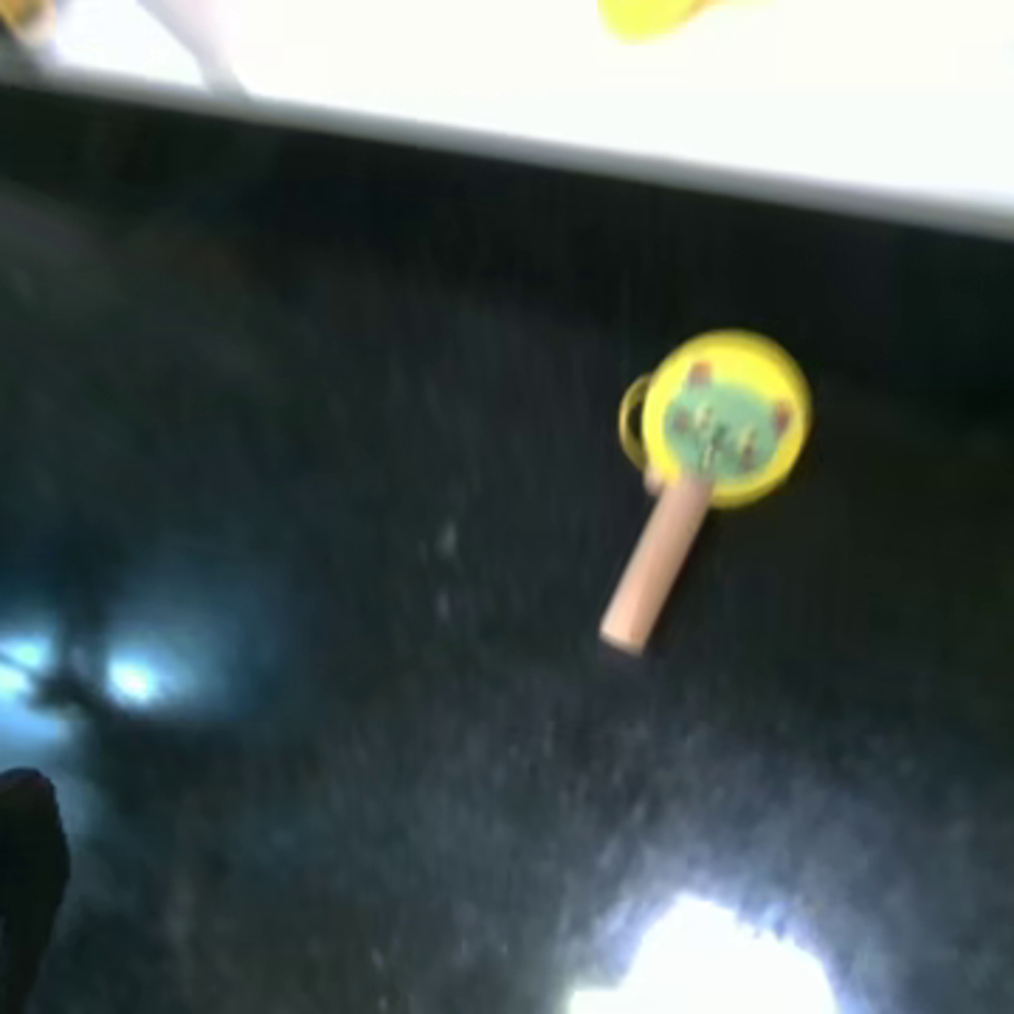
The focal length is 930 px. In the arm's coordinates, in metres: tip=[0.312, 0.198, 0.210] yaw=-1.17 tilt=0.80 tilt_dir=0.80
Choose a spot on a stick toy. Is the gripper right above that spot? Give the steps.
Stick toy: pixel (699, 463)
Spot straight below the gripper: (748, 758)
Offset right in the image ≈ -0.008 m
Offset up in the image ≈ 0.088 m
Image right, in the arm's axes = (cos(yaw), sin(yaw)) = (cos(-1.17), sin(-1.17)) = (0.390, -0.921)
Image up, in the arm's axes = (-sin(yaw), cos(yaw)) = (0.921, 0.390)
Move = offset right · image right + offset up · image up = -0.008 · (0.390, -0.921) + 0.088 · (0.921, 0.390) = (0.078, 0.042) m
New position = tip + move = (0.312, 0.198) + (0.078, 0.042) = (0.390, 0.240) m
Length of the move = √(0.078² + 0.042²) = 0.089 m
Lined up (within 0.02 m)? 0.089 ≥ 0.02, so no
